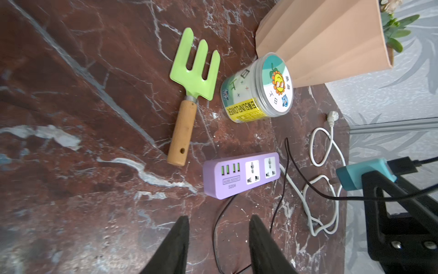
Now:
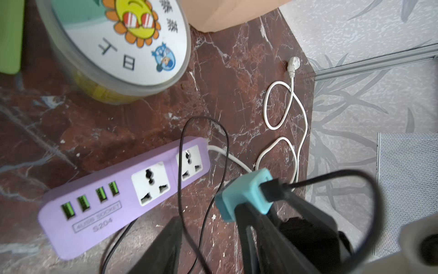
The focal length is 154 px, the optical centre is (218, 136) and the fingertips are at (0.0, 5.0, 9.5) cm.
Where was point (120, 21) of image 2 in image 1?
[275, 84]
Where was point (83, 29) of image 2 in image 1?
[267, 87]
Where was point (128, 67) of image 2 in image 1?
[275, 102]
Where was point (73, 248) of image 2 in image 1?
[221, 192]
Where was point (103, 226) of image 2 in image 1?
[231, 187]
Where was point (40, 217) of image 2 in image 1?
[215, 168]
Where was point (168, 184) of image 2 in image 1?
[259, 177]
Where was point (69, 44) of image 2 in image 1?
[263, 92]
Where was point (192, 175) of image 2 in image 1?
[270, 176]
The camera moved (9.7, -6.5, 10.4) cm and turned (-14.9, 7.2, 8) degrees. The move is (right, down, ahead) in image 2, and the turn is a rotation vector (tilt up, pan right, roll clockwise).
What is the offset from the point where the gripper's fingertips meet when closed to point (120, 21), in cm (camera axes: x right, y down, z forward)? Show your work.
Match in image 1: (275, 84)
Lens distortion: small
With the camera's turn undone = (275, 84) rotated by (14.9, -7.2, -8) degrees = (249, 30)
Shift in x = 249 - 120 = 129 px
Pixels from centre = 249 - 218 = 31 px
Depth = (focal length * move right - pixels from centre * move ahead) / shift = (154 * 9.7 - 31 * 10.4) / 129 = (1493.8 - 322.4) / 129 = 1171.4 / 129 = 9.1 cm
Right of the camera ≈ -5.8 cm
Down from the camera ≈ -6.4 cm
From the fingertips = (right, down, depth) - fingertips = (-5.8, -6.4, 9.1) - (0.0, 5.0, 9.5) = (-5.8, -11.4, -0.4) cm
Between the fingers? no
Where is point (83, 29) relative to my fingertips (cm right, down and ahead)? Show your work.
Match in image 1: (267, 87)
Lens distortion: small
With the camera's turn undone = (267, 87) rotated by (14.9, -7.2, -8) degrees = (240, 34)
Shift in x = 240 - 83 = 157 px
Pixels from centre = 240 - 218 = 22 px
Depth = (focal length * move right - pixels from centre * move ahead) / shift = (154 * 9.7 - 22 * 10.4) / 157 = (1493.8 - 228.8) / 157 = 1265 / 157 = 8.1 cm
Right of the camera ≈ -7.1 cm
Down from the camera ≈ -5.2 cm
From the fingertips = (right, down, depth) - fingertips = (-7.1, -5.2, 8.1) - (0.0, 5.0, 9.5) = (-7.1, -10.2, -1.4) cm
Between the fingers? no
